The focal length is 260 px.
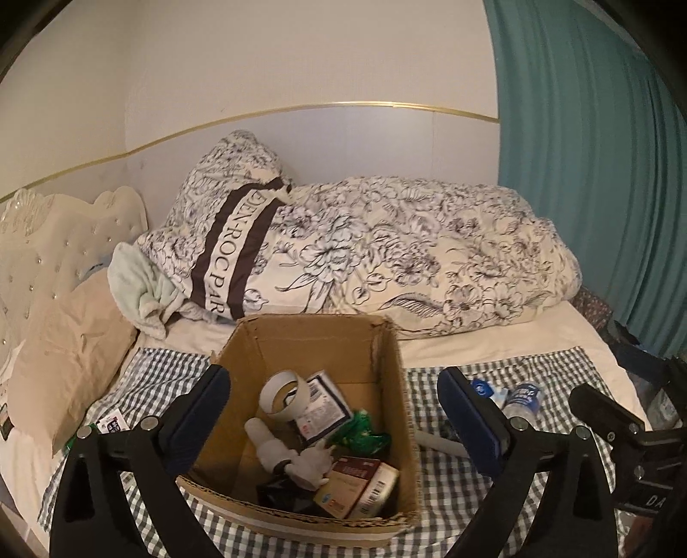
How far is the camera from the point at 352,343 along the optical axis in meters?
0.39

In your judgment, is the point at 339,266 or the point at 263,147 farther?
the point at 263,147

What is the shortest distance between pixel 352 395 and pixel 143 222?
160.4 cm

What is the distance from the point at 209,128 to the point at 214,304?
1064 mm

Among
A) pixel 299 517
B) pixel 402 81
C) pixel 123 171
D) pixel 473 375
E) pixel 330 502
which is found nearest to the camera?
pixel 299 517

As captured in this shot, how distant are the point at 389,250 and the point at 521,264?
354 millimetres

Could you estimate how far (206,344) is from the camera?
55.7cm

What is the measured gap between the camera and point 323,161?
1.08m

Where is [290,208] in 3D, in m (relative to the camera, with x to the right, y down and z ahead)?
(-0.101, -0.201, 0.595)

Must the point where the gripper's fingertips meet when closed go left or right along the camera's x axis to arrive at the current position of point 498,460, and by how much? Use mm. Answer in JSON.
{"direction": "right", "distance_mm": 49}

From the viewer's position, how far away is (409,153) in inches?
39.76

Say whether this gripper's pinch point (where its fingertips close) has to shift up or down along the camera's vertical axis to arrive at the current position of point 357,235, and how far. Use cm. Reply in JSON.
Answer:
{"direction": "up", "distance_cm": 15.7}

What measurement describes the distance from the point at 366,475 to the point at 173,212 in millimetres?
1098

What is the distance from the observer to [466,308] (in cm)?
50.2

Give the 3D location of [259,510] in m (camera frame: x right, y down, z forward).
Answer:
(-0.059, 0.173, 0.154)

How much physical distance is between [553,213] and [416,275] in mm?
1258

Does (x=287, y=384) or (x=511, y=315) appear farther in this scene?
(x=511, y=315)

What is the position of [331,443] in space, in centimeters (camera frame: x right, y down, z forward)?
(-0.2, 20.3, 32.2)

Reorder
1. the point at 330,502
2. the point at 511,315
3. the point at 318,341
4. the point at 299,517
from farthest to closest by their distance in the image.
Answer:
the point at 511,315 → the point at 318,341 → the point at 330,502 → the point at 299,517

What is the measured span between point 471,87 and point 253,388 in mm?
1359

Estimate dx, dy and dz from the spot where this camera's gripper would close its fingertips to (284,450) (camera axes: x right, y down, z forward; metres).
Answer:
(-0.063, 0.168, 0.168)

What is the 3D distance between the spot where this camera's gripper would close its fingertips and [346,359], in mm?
290

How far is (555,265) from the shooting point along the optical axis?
0.54m

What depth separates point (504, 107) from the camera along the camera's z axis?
810 mm

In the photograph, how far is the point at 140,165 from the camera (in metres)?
1.15

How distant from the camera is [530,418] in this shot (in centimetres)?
28.7

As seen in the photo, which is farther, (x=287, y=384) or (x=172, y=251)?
(x=172, y=251)
